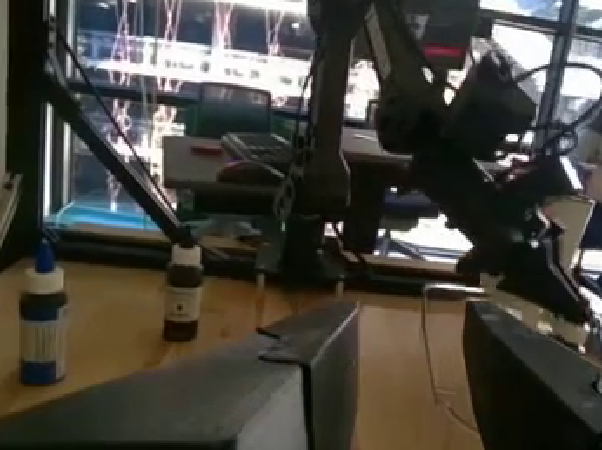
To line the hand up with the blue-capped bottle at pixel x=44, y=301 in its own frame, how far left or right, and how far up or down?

266 millimeters to the left, then 156 millimeters down

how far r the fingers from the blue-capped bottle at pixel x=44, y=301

approx. 429 millimeters

